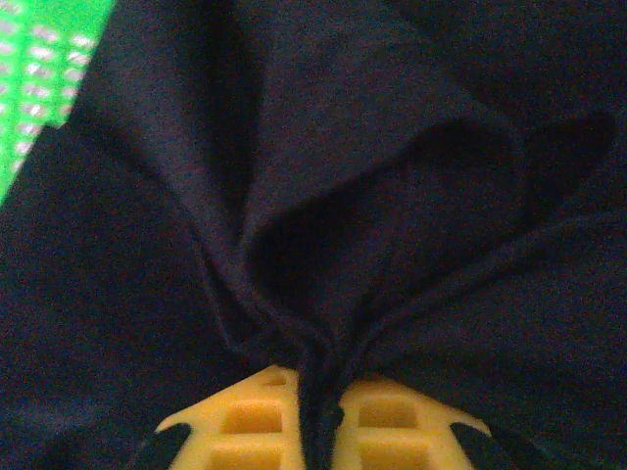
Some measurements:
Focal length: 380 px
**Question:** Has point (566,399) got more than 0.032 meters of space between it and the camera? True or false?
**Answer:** True

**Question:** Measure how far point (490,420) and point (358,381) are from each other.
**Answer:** Around 0.027 meters

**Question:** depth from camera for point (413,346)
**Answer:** Around 0.077 meters

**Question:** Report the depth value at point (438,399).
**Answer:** Around 0.070 meters

